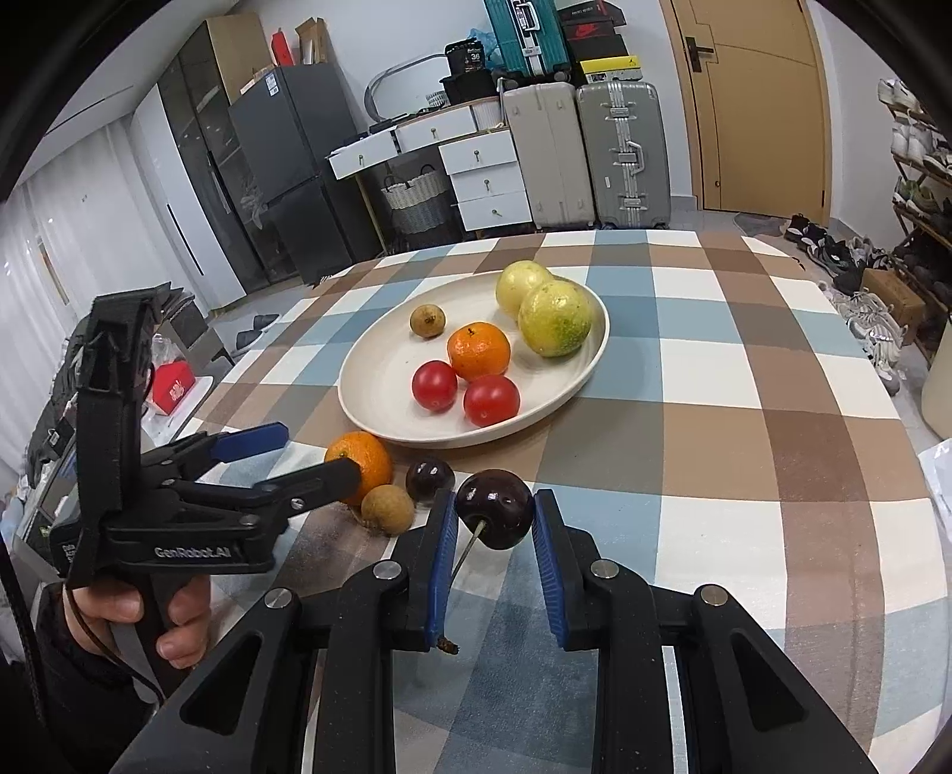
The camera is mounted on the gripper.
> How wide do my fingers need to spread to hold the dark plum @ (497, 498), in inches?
1.1 inches
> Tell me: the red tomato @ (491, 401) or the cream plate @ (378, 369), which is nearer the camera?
The red tomato
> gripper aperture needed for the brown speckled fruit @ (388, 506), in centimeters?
3.0 centimeters
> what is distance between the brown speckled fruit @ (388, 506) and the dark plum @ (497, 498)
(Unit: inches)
3.5 inches
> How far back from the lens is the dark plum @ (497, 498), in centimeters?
12.2 centimeters
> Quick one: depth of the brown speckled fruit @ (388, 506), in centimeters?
18.5 centimeters
